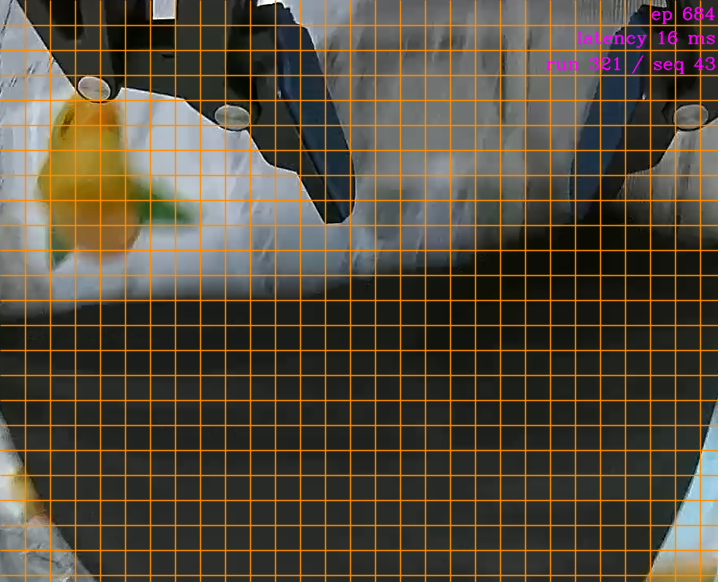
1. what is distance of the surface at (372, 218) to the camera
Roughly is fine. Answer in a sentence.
Looking through the camera, the surface at (372, 218) is about 14 cm away.
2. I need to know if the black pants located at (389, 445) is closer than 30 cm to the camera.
yes
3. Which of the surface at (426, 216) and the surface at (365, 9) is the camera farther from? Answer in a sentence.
Of the surface at (426, 216) and the surface at (365, 9), the one with the larger depth is the surface at (426, 216).
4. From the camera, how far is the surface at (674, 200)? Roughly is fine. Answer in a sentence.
The surface at (674, 200) has a depth from the camera of 11 cm.
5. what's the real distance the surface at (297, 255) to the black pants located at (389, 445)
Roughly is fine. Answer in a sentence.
The direct distance between the surface at (297, 255) and the black pants located at (389, 445) works out to 6 cm.
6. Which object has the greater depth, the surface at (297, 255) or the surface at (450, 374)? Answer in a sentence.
In terms of distance to the camera, between the surface at (297, 255) and the surface at (450, 374) the larger belongs to the surface at (297, 255).
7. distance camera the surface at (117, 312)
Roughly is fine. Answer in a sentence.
The depth at the surface at (117, 312) is 17 cm.
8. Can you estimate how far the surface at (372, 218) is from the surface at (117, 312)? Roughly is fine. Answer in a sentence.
The distance of the surface at (117, 312) from the surface at (372, 218) is about 10 cm.
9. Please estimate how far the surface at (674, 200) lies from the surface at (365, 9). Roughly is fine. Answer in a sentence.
The segment joining the surface at (674, 200) and the surface at (365, 9) has a length of 9 cm.
